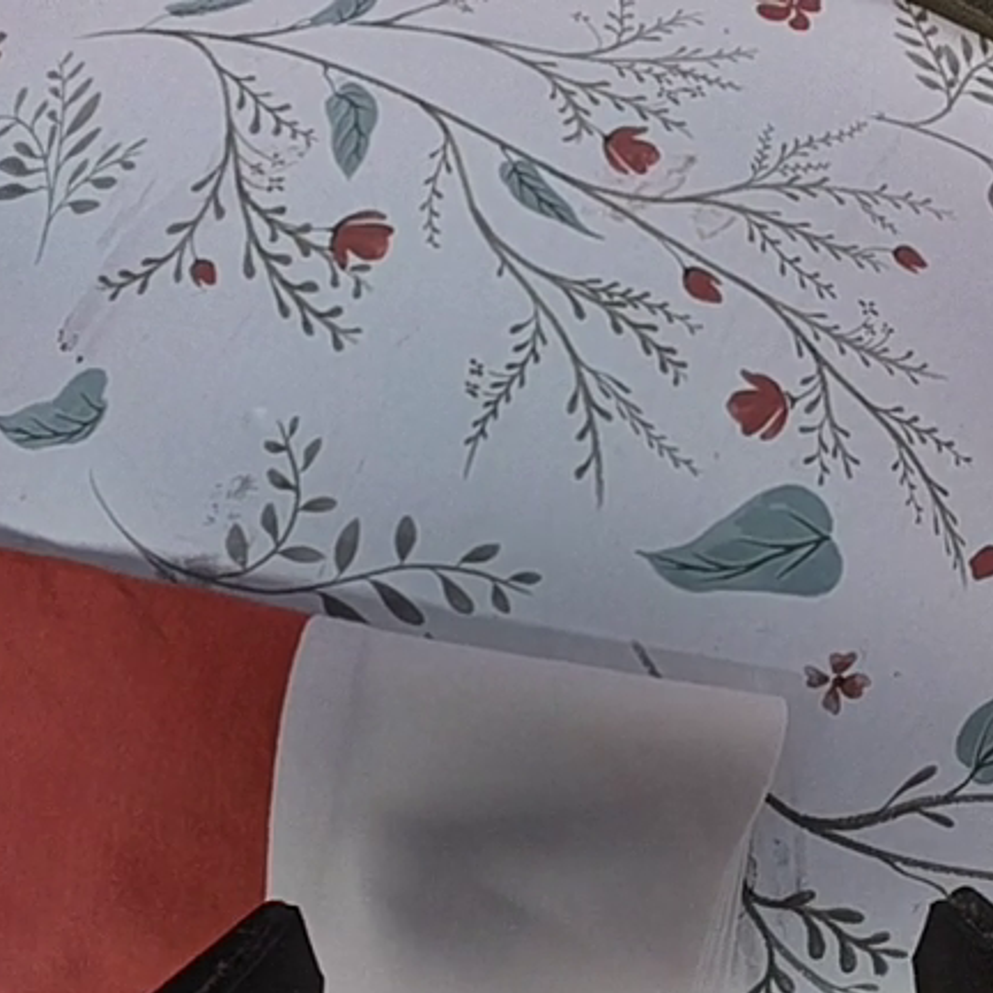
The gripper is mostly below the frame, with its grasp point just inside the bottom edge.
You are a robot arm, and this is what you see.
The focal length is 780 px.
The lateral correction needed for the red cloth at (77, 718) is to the left.
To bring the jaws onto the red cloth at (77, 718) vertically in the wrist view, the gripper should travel 13mm up.
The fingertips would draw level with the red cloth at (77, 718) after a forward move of 26mm.
